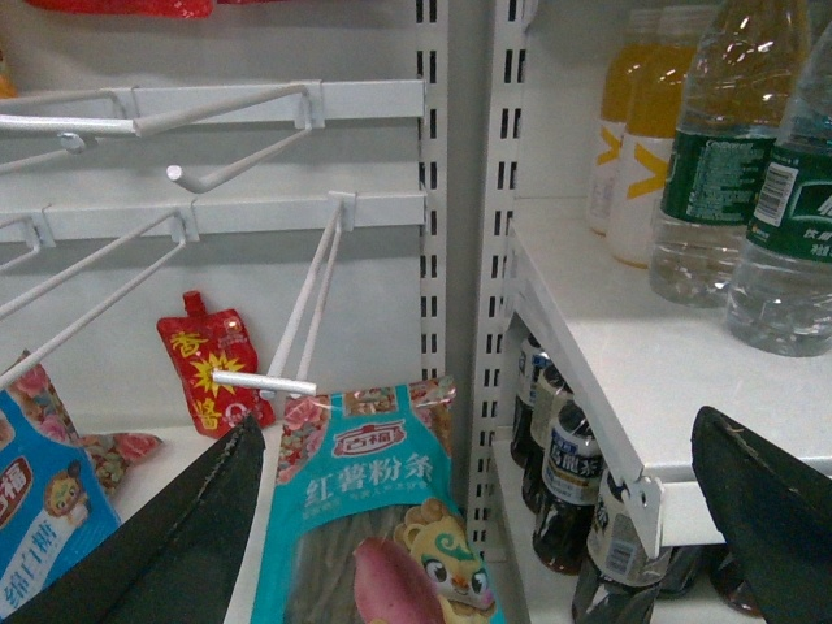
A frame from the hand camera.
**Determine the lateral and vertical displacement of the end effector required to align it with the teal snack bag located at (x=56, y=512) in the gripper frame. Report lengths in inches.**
10.4 inches to the left, 8.8 inches down

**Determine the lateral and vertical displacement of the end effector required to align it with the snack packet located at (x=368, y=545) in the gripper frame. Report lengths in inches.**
2.2 inches to the left, 11.7 inches down

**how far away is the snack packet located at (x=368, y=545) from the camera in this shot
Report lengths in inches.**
16.5 inches

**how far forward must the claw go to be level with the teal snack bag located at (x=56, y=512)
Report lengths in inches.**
6.6 inches

